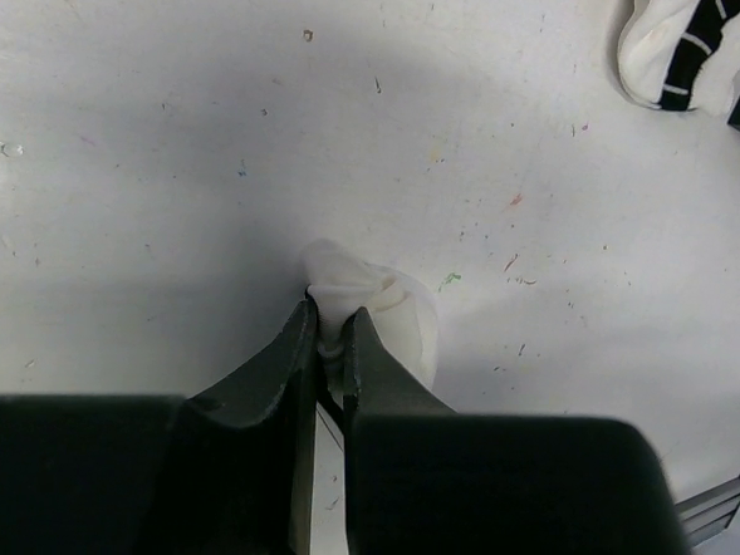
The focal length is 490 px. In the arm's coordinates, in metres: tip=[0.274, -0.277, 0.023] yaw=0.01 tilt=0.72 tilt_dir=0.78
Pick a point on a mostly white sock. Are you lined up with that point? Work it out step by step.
Mostly white sock: pixel (691, 33)
Going straight down, the gripper lands at: (322, 302)
Error right in the image ≈ 0.156 m
Error up in the image ≈ 0.081 m
Image right, in the arm's axes = (cos(yaw), sin(yaw)) = (cos(0.01), sin(0.01)) = (1.000, 0.010)
Image up, in the arm's axes = (-sin(yaw), cos(yaw)) = (-0.010, 1.000)
Move = error right × image right + error up × image up = 0.156 × (1.000, 0.010) + 0.081 × (-0.010, 1.000) = (0.155, 0.083) m
Target = tip + move = (0.274, -0.277) + (0.155, 0.083) = (0.429, -0.194) m
Distance to move = √(0.155² + 0.083²) = 0.176 m
Lined up (within 0.02 m)? 0.176 ≥ 0.02, so no
